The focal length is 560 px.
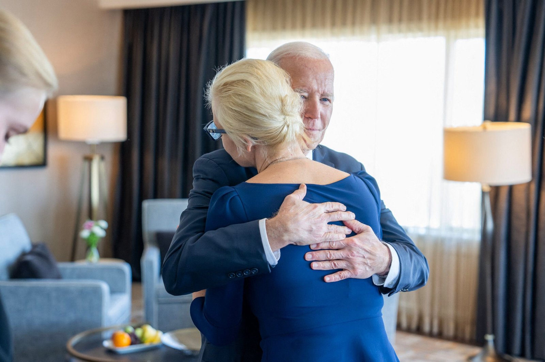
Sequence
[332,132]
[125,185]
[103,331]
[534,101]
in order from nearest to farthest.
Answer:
1. [103,331]
2. [534,101]
3. [332,132]
4. [125,185]

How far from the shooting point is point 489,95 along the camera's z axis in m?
4.36

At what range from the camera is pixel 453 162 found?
3.94 metres

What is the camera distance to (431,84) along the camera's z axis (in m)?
4.74

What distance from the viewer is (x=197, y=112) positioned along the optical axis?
571 cm

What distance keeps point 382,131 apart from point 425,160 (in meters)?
0.46

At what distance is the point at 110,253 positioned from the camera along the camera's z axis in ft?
20.5

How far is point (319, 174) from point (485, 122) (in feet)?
10.7

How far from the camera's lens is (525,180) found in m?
3.84

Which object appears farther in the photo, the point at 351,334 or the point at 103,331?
the point at 103,331

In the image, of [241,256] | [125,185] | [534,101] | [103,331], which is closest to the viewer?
[241,256]

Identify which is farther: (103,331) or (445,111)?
(445,111)

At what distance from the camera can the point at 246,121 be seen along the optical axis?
1222 millimetres

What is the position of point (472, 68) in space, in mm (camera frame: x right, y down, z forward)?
(1644, -922, 4582)

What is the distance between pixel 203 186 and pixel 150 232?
3.85 meters

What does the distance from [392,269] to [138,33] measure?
17.3ft

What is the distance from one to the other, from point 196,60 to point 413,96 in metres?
2.25

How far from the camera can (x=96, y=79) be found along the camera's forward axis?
6.00m

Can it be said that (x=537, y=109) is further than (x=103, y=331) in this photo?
Yes

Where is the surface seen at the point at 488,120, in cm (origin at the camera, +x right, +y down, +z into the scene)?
(169, -48, 437)

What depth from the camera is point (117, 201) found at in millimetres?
6117

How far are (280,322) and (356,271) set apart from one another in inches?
7.9

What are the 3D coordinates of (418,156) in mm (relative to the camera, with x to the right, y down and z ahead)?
(1254, -206, 4793)
